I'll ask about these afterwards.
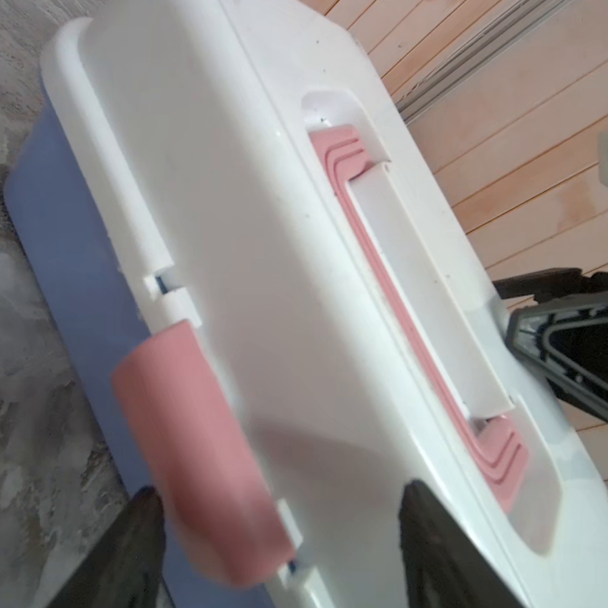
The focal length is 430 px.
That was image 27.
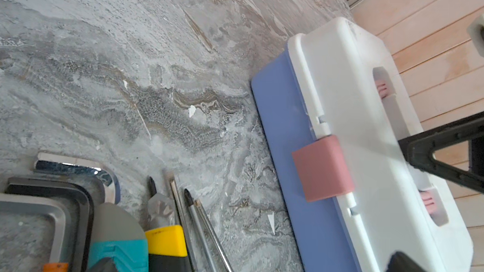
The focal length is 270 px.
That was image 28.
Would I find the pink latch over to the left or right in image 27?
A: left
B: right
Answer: A: left
